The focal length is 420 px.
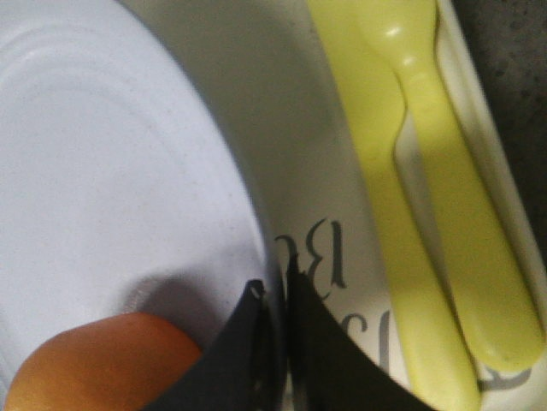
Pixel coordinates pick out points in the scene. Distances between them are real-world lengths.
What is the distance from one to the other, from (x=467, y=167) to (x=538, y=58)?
0.039 metres

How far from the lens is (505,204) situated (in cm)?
13.0

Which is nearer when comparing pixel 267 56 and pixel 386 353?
pixel 386 353

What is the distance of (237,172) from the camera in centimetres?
10.3

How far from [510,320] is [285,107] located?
110 mm

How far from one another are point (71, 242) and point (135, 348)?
61mm

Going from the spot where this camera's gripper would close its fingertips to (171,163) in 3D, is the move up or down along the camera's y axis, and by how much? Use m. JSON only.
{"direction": "up", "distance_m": 0.042}

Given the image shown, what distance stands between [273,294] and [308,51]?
106mm

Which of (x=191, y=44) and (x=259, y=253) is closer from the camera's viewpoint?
(x=259, y=253)

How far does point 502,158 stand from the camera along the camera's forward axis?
129 mm

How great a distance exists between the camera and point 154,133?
5.33 inches

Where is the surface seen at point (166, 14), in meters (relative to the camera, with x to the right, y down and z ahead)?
(-0.051, -0.089, 0.208)

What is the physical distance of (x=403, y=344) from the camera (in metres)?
0.151

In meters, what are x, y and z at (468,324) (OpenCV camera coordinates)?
(0.064, 0.042, 0.137)

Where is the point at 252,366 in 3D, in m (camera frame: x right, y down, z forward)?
(-0.003, 0.030, 0.074)

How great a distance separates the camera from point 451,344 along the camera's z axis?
0.462 feet

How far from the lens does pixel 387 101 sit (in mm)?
149

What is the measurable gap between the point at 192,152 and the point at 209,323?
0.055m

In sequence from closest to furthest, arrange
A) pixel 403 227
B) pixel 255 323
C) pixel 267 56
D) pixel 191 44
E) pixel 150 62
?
pixel 255 323 < pixel 150 62 < pixel 403 227 < pixel 267 56 < pixel 191 44

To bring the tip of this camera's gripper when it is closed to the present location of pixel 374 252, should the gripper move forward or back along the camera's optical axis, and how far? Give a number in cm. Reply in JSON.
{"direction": "forward", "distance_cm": 4.1}

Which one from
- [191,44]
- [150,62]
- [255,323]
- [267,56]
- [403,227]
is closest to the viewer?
[255,323]

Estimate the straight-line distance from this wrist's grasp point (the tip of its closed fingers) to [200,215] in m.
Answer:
0.039

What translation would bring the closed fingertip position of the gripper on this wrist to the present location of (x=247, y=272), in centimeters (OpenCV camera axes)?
(-1.0, -0.9, 0.6)

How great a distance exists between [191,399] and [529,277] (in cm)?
11.0

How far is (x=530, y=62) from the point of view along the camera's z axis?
13.3 cm

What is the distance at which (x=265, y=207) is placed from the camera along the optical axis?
0.183m
